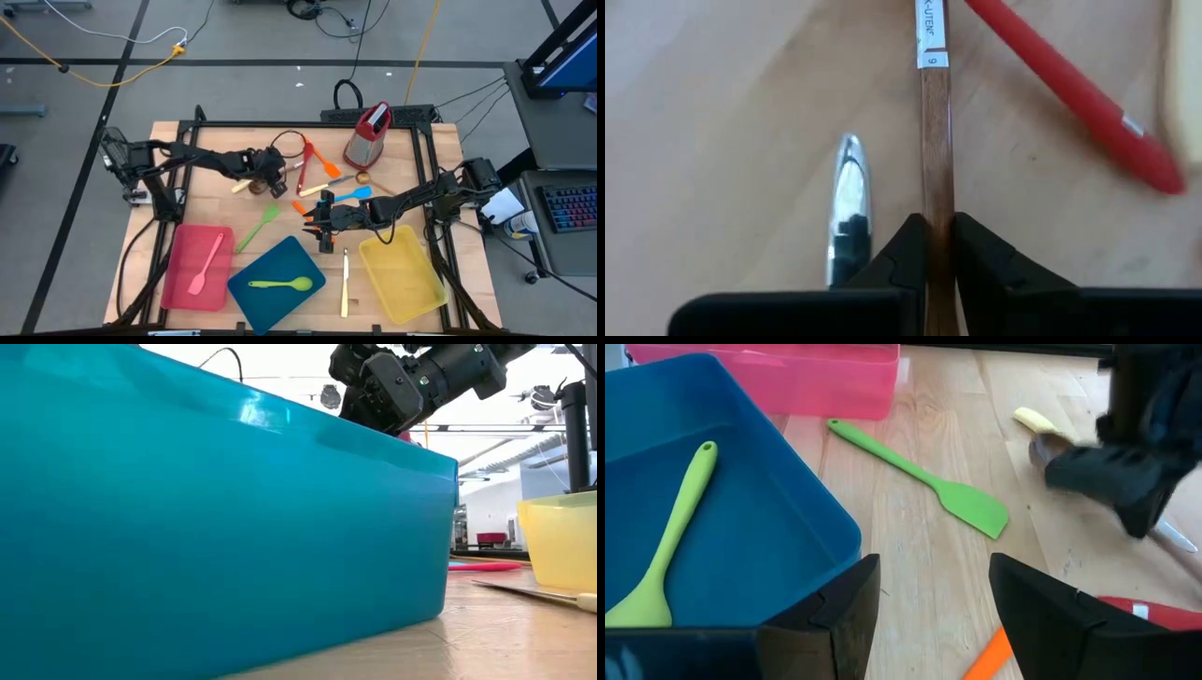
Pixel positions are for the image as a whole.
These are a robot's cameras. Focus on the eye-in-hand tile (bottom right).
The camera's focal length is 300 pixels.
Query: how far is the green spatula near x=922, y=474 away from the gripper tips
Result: 7.2 inches
